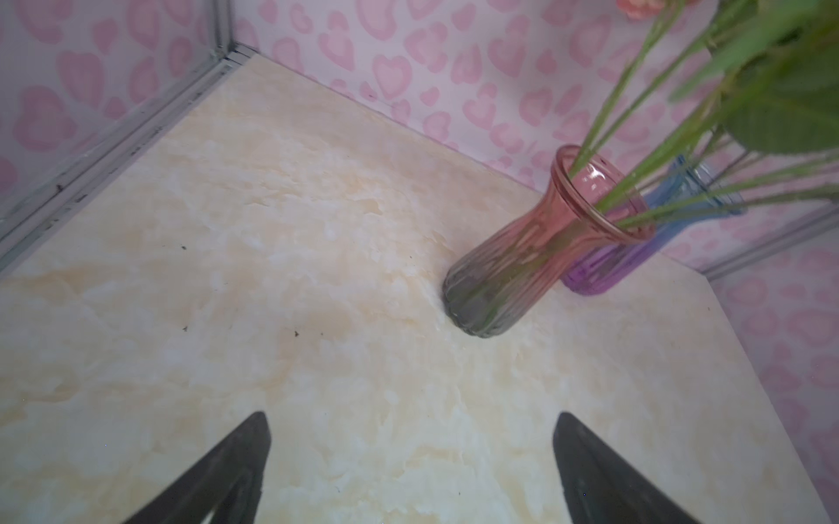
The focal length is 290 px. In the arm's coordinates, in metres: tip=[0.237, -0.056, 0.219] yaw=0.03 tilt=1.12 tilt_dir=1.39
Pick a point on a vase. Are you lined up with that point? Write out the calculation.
Vase: pixel (505, 274)
Going straight down, the gripper lands at: (309, 464)
Gap right in the image: about 0.156 m
Gap up in the image: about 0.152 m
Image right, in the arm's axes = (cos(yaw), sin(yaw)) = (cos(0.03), sin(0.03)) = (1.000, 0.030)
Image up, in the arm's axes = (-sin(yaw), cos(yaw)) = (-0.030, 1.000)
Move = gap right * image right + gap up * image up = 0.156 * (1.000, 0.030) + 0.152 * (-0.030, 1.000) = (0.151, 0.157) m
Target = tip + move = (0.237, -0.056) + (0.151, 0.157) = (0.388, 0.101) m
Length of the move = sqrt(0.151^2 + 0.157^2) = 0.218 m
Lined up (within 0.02 m)? 0.218 >= 0.02, so no
